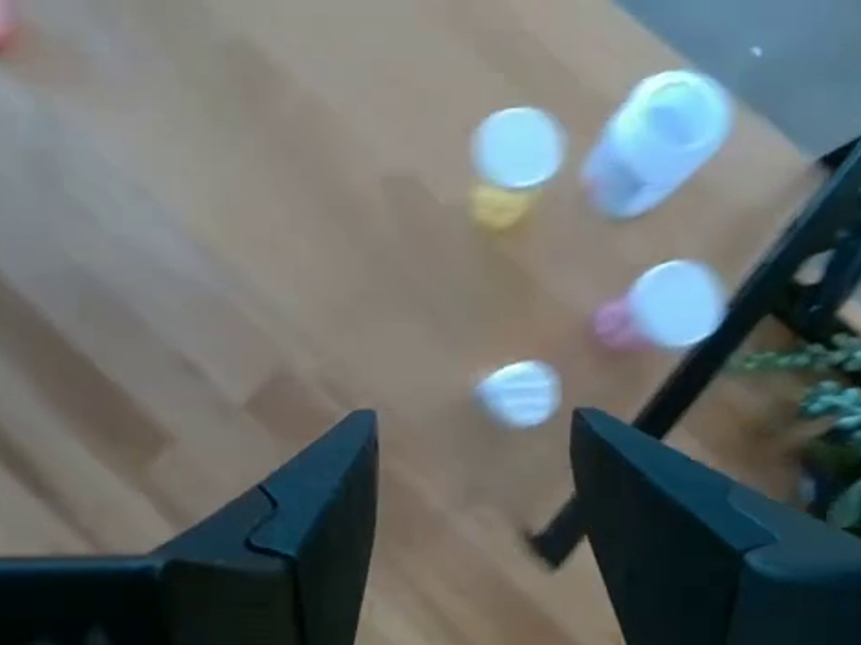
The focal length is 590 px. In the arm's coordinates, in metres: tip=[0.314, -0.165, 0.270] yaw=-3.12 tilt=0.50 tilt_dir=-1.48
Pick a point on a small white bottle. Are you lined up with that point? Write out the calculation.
Small white bottle: pixel (665, 131)
Going straight down, the gripper lands at: (467, 422)
Offset right in the image ≈ 0.063 m
Offset up in the image ≈ 0.093 m
Image right, in the arm's axes = (cos(yaw), sin(yaw)) = (cos(-3.12), sin(-3.12)) = (-1.000, -0.022)
Image up, in the arm's axes = (-sin(yaw), cos(yaw)) = (0.022, -1.000)
Move = offset right × image right + offset up × image up = 0.063 × (-1.000, -0.022) + 0.093 × (0.022, -1.000) = (-0.061, -0.094) m
New position = tip + move = (0.314, -0.165) + (-0.061, -0.094) = (0.253, -0.259) m
Length of the move = √((-0.061)² + (-0.094)²) = 0.112 m
Lined up (within 0.02 m)? 0.112 ≥ 0.02, so no
